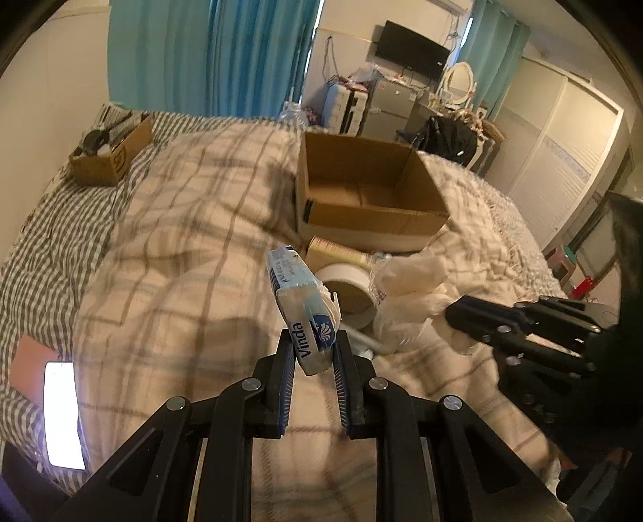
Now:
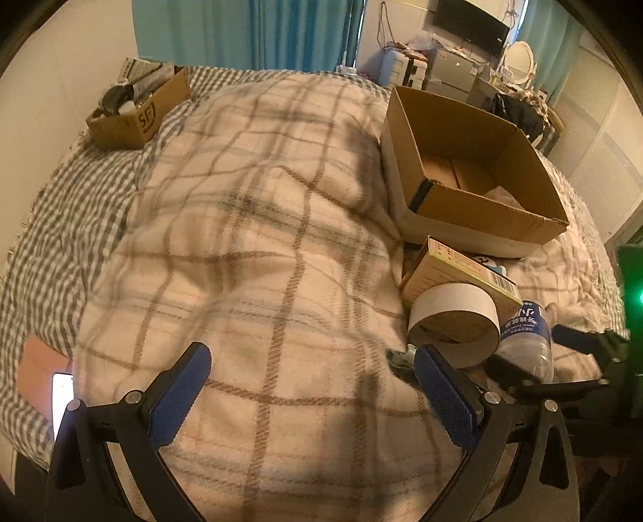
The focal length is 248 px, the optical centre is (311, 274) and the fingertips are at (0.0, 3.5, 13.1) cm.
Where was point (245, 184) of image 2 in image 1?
[193, 212]
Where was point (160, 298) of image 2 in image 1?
[140, 283]
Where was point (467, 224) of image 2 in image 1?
[345, 226]
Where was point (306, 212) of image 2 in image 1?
[231, 227]
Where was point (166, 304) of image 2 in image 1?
[144, 285]
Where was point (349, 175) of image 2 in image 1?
[262, 203]
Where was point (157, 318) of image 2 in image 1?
[138, 293]
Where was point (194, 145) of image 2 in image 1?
[159, 185]
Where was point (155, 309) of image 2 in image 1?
[137, 288]
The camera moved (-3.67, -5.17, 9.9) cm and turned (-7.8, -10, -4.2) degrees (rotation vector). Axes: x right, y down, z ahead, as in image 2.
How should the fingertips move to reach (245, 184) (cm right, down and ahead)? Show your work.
Same point in image 1: (193, 212)
Lens distortion: too large to triangulate
Depth by eye ≈ 16.7 cm
Right of the camera ≈ -4.8 cm
Down from the camera ≈ -6.5 cm
Offset = (right, down, depth) - fingertips = (-4.8, -6.5, 16.7) - (0.0, 3.5, 13.1) = (-4.8, -10.0, 3.6) cm
If I closed now, would that point be between the fingertips? no
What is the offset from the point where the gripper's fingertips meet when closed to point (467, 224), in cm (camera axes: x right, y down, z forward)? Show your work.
Same point in image 1: (345, 226)
Lens distortion: too large to triangulate
Depth by eye ≈ 19.4 cm
Right of the camera ≈ 14.5 cm
Down from the camera ≈ -4.7 cm
Offset = (right, down, depth) - fingertips = (14.5, -4.7, 19.4) - (0.0, 3.5, 13.1) = (14.5, -8.2, 6.3) cm
If I closed now, would that point be between the fingertips? no
